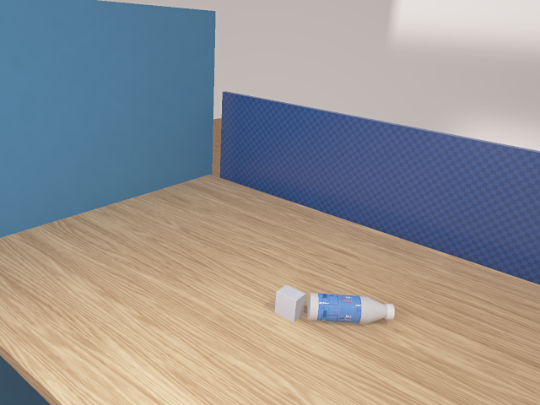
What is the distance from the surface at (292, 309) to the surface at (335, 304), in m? about 0.082 m
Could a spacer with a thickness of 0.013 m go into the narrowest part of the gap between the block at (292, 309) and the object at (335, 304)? no
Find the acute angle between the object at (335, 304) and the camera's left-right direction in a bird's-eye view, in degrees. about 1°
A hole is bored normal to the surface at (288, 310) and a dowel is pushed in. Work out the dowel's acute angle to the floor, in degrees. about 0°
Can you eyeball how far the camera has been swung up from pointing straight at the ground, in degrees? about 68°
